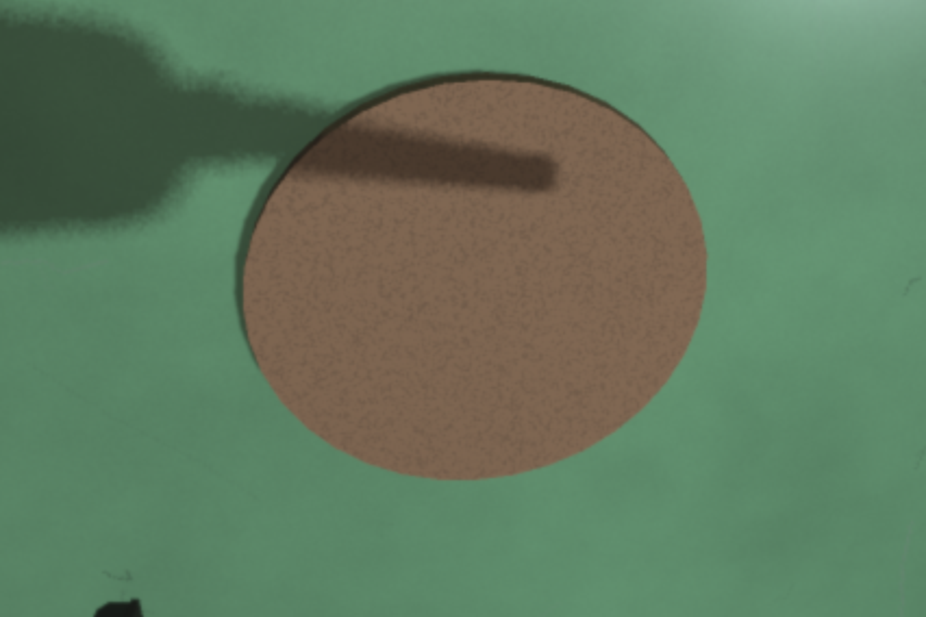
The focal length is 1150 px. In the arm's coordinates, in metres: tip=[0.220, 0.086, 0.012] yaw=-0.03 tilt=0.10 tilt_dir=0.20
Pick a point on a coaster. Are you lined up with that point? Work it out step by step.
Coaster: pixel (474, 276)
Where the gripper would land: (497, 235)
Error right in the picture ≈ -0.005 m
Error up in the picture ≈ -0.008 m
Picture right, in the arm's axes = (cos(yaw), sin(yaw)) = (cos(-0.03), sin(-0.03)) = (1.000, -0.030)
Picture up, in the arm's axes = (-sin(yaw), cos(yaw)) = (0.030, 1.000)
Move = error right · picture right + error up · picture up = -0.005 · (1.000, -0.030) + (-0.008) · (0.030, 1.000) = (-0.005, -0.008) m
Target = tip + move = (0.220, 0.086) + (-0.005, -0.008) = (0.215, 0.078) m
Distance to move = √((-0.005)² + (-0.008)²) = 0.009 m
Lined up (within 0.02 m)? 0.009 < 0.02, so yes
